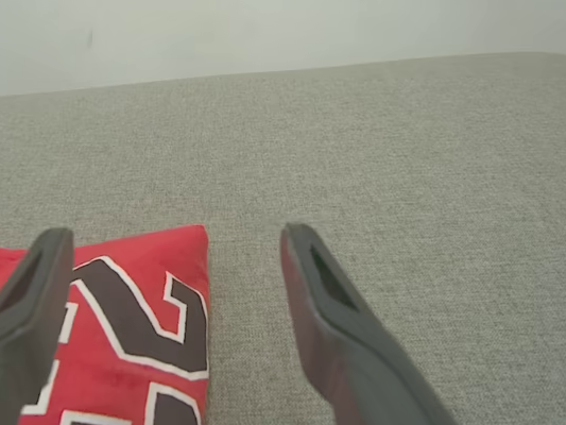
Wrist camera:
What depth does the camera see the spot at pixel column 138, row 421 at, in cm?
roughly 14 cm
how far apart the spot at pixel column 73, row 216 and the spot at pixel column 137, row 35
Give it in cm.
roughly 38 cm
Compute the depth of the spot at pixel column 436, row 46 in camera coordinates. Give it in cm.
roughly 62 cm
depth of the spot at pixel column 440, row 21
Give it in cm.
roughly 61 cm
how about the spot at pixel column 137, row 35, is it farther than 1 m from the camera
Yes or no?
no
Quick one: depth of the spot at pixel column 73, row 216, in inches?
roughly 10 in
